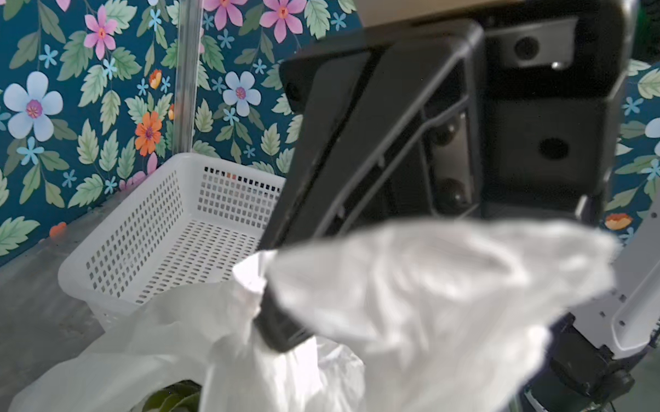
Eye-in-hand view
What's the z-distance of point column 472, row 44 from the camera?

About 9.6 cm.

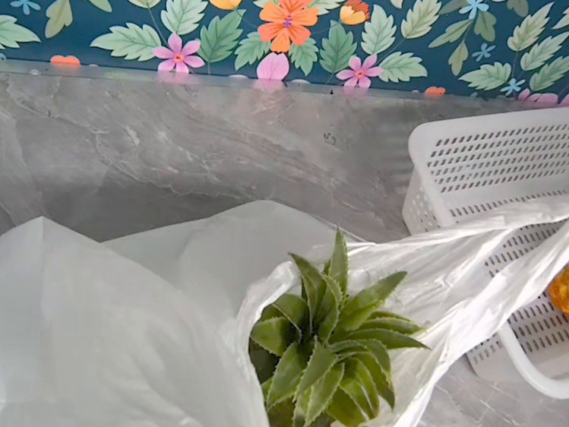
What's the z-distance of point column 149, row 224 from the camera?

About 50.8 cm.

